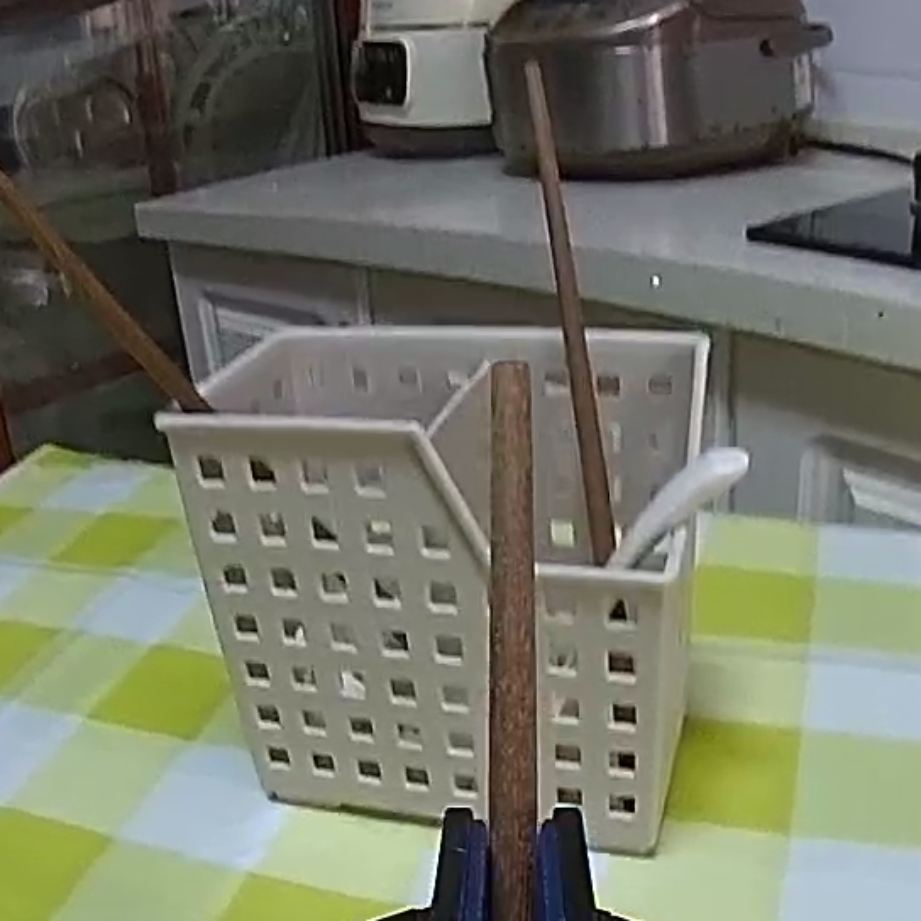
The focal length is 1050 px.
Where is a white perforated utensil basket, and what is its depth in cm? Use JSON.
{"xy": [336, 461], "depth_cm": 27.9}
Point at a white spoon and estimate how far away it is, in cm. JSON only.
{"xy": [713, 469], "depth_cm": 28.3}
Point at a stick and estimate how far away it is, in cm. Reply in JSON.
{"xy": [590, 415], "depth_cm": 32.0}
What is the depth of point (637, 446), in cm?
33.5
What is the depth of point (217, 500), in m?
0.30
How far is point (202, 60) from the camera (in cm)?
126.9
